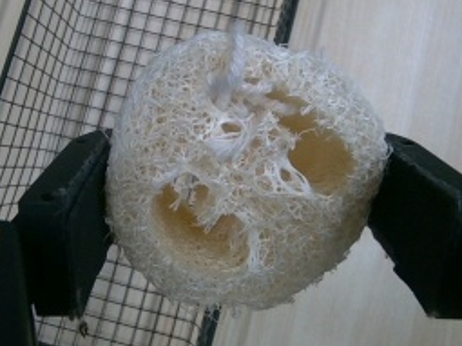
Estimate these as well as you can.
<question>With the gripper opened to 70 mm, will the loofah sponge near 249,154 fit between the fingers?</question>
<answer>Yes</answer>
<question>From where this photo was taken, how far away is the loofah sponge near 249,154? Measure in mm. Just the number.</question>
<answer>78</answer>
